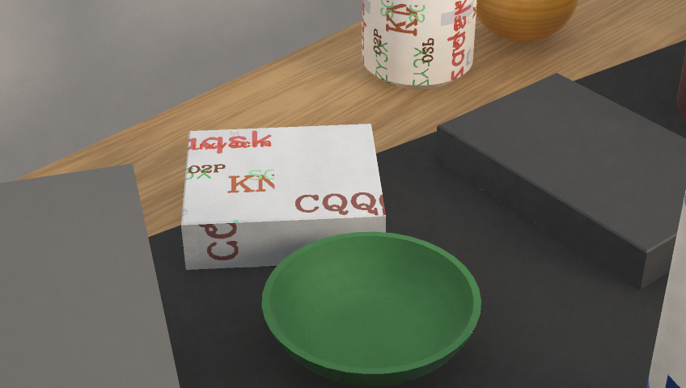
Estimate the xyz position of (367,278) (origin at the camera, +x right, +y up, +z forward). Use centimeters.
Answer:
(1.0, -3.6, 48.9)

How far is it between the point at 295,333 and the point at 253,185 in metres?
0.084

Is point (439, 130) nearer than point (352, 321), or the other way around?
point (352, 321)

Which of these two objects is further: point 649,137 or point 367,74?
point 367,74

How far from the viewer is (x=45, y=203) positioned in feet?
1.298

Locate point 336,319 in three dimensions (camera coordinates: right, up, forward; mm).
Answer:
(-3, -52, 474)

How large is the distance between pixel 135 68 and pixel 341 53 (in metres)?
0.227

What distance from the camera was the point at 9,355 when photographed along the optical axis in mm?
333

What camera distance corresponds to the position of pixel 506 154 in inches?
21.40

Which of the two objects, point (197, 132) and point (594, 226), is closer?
point (594, 226)

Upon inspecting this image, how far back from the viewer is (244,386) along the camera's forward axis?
44.8 cm

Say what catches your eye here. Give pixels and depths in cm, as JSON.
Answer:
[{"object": "box", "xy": [578, 171], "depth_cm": 53.1}]

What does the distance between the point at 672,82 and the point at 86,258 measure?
1.282ft

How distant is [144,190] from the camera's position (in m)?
0.562

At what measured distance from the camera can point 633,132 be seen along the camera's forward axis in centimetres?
55.9

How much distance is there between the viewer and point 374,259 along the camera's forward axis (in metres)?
0.490

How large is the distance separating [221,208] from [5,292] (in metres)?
0.156

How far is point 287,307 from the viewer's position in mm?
468
